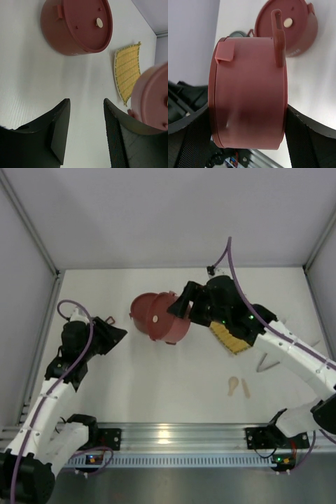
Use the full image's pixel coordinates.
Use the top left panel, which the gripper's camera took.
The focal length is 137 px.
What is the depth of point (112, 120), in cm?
10.1
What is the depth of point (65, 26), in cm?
23.7
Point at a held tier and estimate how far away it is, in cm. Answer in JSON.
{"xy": [128, 70], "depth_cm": 58.3}
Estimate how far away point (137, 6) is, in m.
0.651
